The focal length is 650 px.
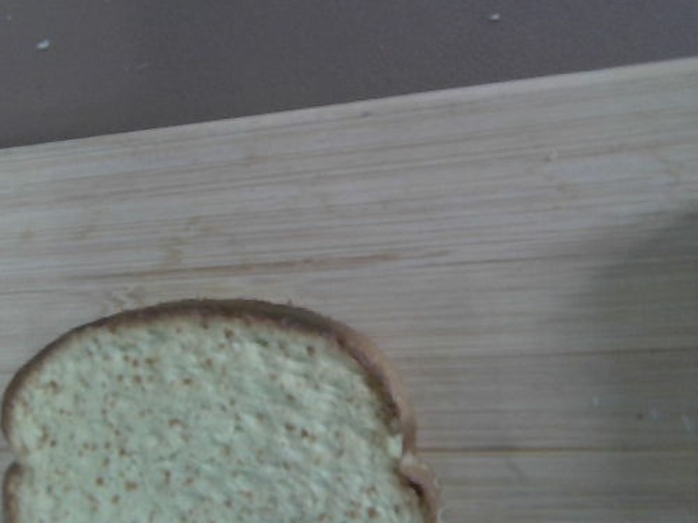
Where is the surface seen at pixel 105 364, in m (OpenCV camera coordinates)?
(-0.060, 0.025, 0.158)

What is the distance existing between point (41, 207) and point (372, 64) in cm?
10.0

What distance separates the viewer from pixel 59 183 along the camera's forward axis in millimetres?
176

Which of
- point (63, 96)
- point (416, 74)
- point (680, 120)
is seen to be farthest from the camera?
point (63, 96)

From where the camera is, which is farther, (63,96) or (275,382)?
(63,96)

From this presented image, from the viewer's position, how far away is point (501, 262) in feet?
0.510

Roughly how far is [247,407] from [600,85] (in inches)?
4.36

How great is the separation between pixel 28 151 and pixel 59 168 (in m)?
0.011

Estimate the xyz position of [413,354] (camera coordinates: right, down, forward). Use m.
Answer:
(0.016, 0.023, 0.161)

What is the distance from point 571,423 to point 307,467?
0.063 meters

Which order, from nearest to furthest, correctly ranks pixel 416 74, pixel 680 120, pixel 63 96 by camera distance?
pixel 680 120
pixel 416 74
pixel 63 96

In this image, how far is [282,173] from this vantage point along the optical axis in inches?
6.48

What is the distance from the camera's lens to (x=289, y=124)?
164mm

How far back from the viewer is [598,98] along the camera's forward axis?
15.0cm

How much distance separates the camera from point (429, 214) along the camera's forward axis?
0.519 feet

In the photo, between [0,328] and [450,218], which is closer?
[450,218]

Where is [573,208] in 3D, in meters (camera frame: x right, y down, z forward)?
(0.052, -0.012, 0.152)

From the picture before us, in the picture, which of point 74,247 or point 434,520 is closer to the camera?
point 434,520

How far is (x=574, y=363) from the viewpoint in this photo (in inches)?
6.05

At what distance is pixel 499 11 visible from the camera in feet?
0.547

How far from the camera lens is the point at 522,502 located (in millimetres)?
158

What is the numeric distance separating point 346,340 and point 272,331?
0.68 inches
